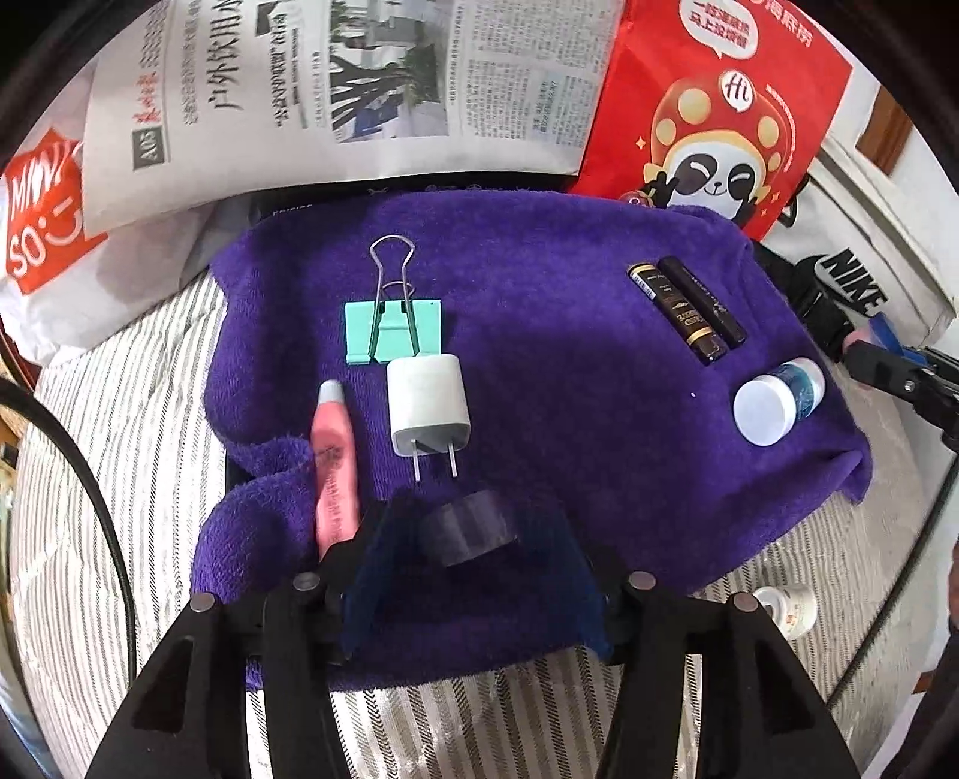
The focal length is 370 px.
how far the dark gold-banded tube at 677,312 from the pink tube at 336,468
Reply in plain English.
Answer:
0.196 m or so.
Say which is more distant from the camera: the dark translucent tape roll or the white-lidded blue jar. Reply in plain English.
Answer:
I'd go with the white-lidded blue jar.
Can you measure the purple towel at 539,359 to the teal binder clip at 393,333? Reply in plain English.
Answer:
approx 0.067 m
